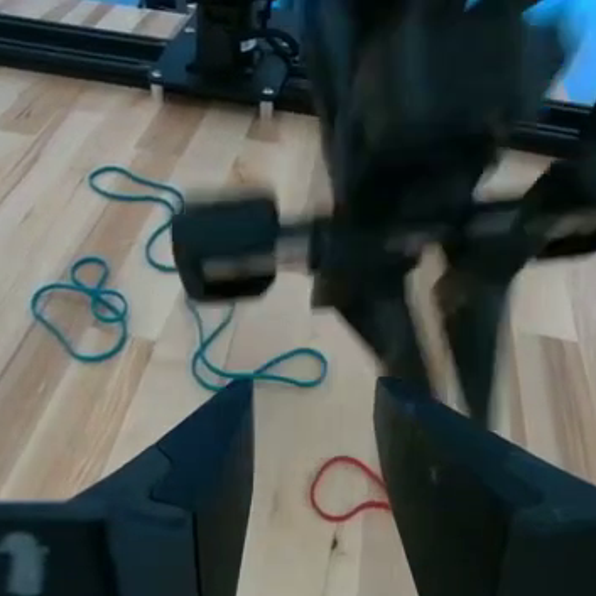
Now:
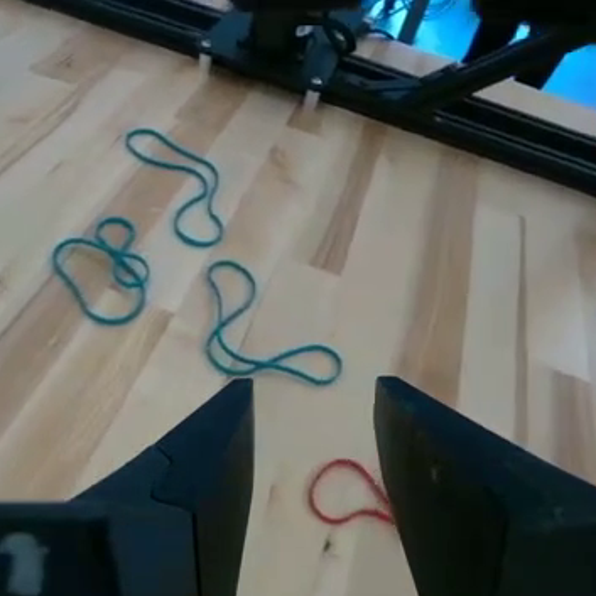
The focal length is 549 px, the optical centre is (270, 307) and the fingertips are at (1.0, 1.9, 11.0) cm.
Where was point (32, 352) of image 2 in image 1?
[24, 400]
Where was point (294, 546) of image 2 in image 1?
[299, 545]
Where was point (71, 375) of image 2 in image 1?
[64, 417]
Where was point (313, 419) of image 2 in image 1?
[308, 419]
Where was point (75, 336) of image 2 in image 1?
[62, 378]
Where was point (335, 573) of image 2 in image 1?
[343, 570]
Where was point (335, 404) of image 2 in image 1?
[328, 402]
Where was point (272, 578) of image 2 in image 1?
[283, 582]
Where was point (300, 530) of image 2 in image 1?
[304, 529]
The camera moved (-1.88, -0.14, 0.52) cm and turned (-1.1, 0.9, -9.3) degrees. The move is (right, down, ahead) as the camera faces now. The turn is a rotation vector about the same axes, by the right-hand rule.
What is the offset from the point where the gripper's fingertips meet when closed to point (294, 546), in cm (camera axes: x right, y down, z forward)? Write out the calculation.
Same point in image 1: (299, 545)
Lens distortion: small
With the camera's turn undone = (299, 545) rotated by (1.1, -0.9, 9.3) degrees = (253, 533)
Disparity in x = 253 − 294 = -41 px
Pixels from centre = 253 − 270 = -17 px
Depth = (focal length × move right − pixels from centre × move ahead) / disparity = (549 × (-1.88) − (-17) × 0.52) / (-41) = (-1032.12 − (-8.84)) / (-41) = -1023.28 / (-41) = 25.0 cm
Right of the camera = (x − centre x) × depth / focal length = (294 − 270) × 25.0 / 549 = 1.1 cm
Down from the camera = (y − centre y) × depth / focal length = (546 − 307) × 25.0 / 549 = 10.9 cm
From the fingertips = (right, down, depth) − fingertips = (1.1, 10.9, 25.0) − (1.0, 1.9, 11.0) = (0.1, 9.0, 14.0) cm
Between the fingers? no
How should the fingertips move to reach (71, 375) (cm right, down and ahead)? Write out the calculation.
Same point in image 1: (64, 417)
Lens distortion: small
With the camera's turn undone = (64, 417) rotated by (1.1, -0.9, 9.3) degrees = (40, 371)
Disparity in x = 40 − 71 = -31 px
Pixels from centre = 40 − 270 = -230 px
Depth = (focal length × move right − pixels from centre × move ahead) / disparity = (549 × (-1.88) − (-230) × 0.52) / (-31) = (-1032.12 − (-119.6)) / (-31) = -912.52 / (-31) = 29.4 cm
Right of the camera = (x − centre x) × depth / focal length = (71 − 270) × 29.4 / 549 = -10.7 cm
Down from the camera = (y − centre y) × depth / focal length = (375 − 307) × 29.4 / 549 = 3.6 cm
From the fingertips = (right, down, depth) − fingertips = (-10.7, 3.6, 29.4) − (1.0, 1.9, 11.0) = (-11.7, 1.7, 18.4) cm
Between the fingers? no
